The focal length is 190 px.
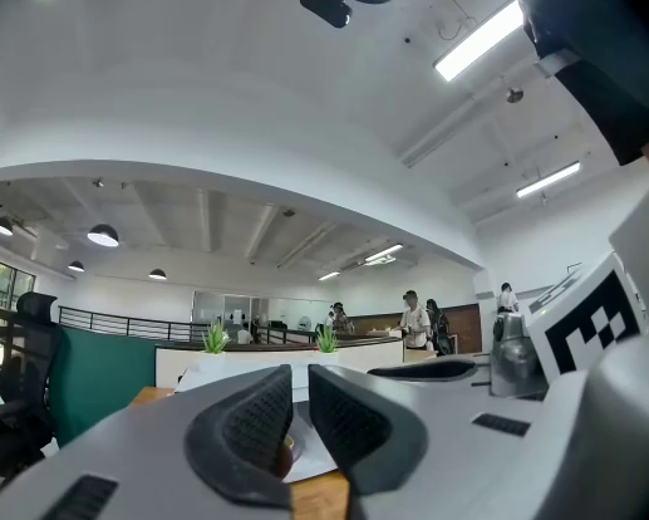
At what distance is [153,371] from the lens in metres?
0.627

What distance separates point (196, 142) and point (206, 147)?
0.101 meters

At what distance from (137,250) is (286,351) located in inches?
252.11

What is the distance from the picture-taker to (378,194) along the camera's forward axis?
210.5 cm

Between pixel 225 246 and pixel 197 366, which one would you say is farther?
pixel 225 246

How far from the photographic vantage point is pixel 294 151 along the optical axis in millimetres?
1656

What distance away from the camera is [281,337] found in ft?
13.641

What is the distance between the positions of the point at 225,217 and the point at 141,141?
11.156ft

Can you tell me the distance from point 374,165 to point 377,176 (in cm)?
18.6

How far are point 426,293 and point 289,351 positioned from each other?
4946mm

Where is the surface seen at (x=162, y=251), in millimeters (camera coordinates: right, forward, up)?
(-4931, 4610, 343)

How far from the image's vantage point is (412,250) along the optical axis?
17.622 feet

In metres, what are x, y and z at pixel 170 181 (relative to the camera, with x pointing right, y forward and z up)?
(-1.161, 1.134, 0.638)

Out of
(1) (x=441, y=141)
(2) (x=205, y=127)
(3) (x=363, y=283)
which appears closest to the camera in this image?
(2) (x=205, y=127)

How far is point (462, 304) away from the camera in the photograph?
4168 mm

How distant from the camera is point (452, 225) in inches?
123.49

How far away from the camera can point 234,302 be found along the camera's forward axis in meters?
5.325

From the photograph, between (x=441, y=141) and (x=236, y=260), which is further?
(x=236, y=260)

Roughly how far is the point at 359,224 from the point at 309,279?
4.240m

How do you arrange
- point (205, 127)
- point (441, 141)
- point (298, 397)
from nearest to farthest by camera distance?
point (298, 397), point (205, 127), point (441, 141)

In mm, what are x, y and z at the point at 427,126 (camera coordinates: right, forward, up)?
(1481, 2286, 1873)

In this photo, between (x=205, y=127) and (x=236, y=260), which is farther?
(x=236, y=260)

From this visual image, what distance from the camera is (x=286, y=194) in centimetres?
148.7
